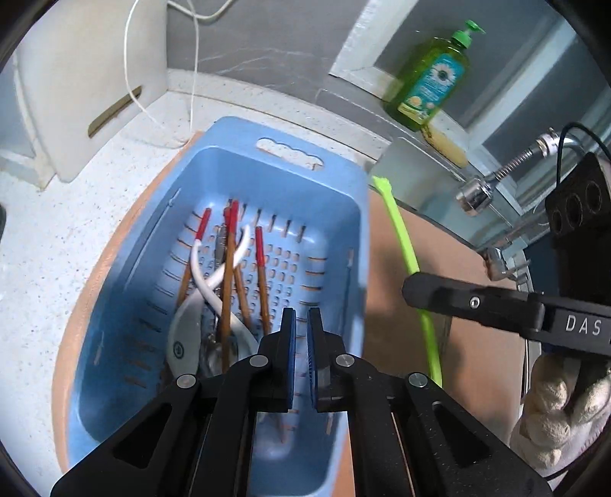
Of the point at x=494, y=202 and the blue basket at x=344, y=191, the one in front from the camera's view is the blue basket at x=344, y=191.
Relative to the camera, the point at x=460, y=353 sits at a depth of 10 inches.
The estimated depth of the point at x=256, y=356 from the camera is 3 inches.
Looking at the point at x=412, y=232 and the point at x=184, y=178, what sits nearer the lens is the point at x=184, y=178.
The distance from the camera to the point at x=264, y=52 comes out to 11 inches.
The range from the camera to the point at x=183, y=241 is 8 inches.
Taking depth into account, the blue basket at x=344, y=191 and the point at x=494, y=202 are 21 inches apart.
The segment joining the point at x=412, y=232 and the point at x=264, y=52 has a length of 15 inches.
